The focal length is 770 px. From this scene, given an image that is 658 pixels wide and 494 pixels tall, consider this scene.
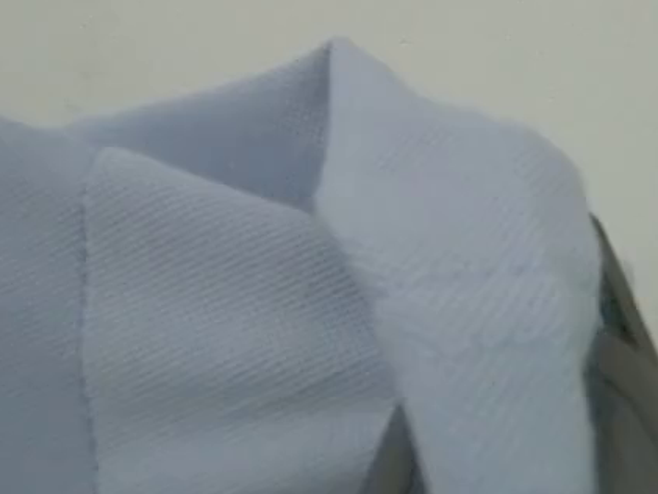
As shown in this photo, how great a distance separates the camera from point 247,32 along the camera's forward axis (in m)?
0.334

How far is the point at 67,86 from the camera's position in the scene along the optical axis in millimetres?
363

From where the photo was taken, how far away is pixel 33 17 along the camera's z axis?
36.1 centimetres

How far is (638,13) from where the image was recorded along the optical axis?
29.0 cm

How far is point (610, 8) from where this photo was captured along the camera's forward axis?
0.958 feet
